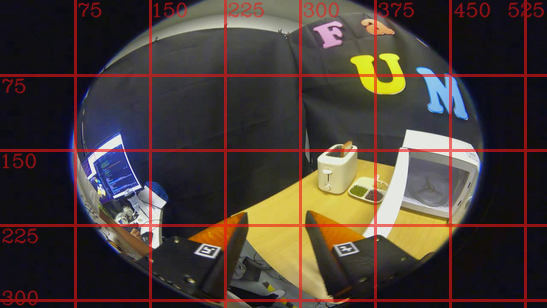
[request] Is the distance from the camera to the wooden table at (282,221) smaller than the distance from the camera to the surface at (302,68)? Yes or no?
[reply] Yes
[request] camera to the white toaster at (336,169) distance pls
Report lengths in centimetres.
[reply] 46.1 cm
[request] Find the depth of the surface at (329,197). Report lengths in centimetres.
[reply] 50.1 cm
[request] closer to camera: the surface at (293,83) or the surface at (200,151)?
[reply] The surface at (200,151)
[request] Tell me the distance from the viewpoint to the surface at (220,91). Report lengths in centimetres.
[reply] 65.0 cm
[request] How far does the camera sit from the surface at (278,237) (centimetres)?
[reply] 36.1 cm
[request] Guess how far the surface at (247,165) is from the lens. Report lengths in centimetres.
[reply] 85.1 cm
